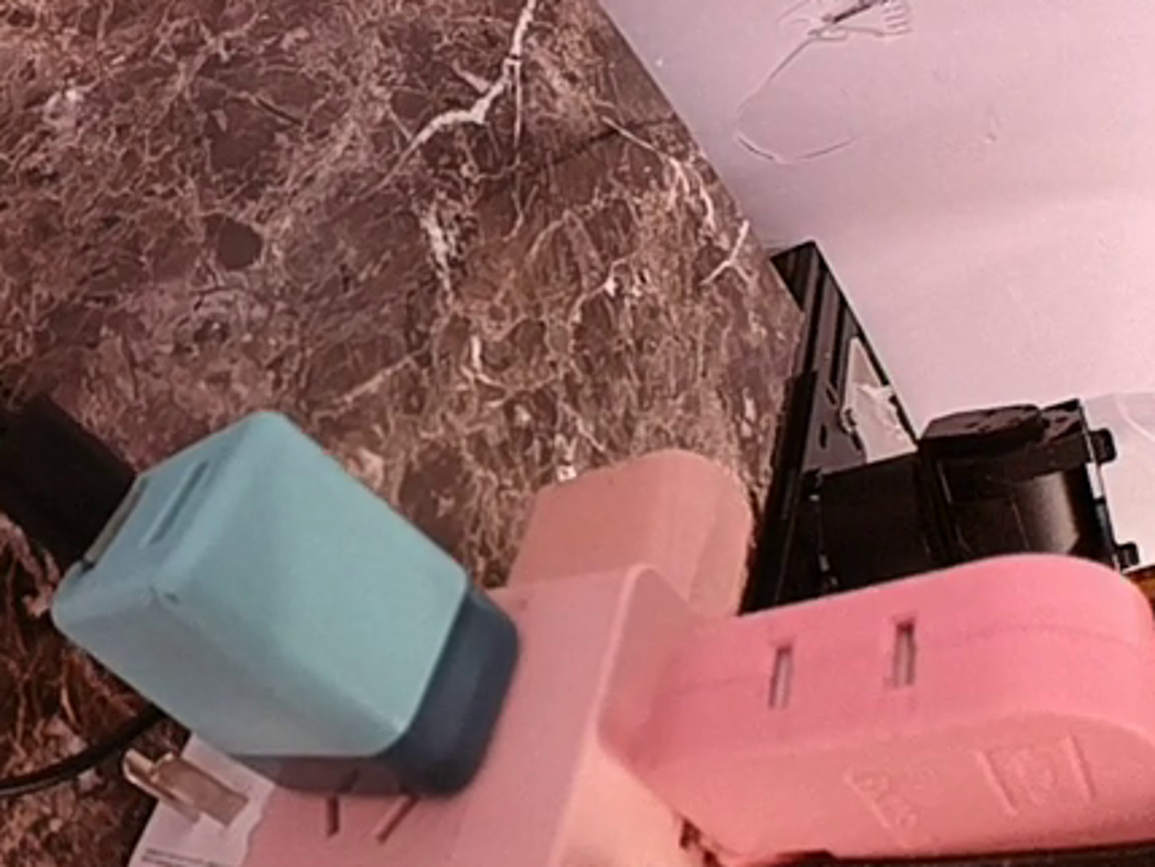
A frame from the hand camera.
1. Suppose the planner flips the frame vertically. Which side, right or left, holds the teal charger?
left
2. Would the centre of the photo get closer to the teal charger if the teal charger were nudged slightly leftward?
no
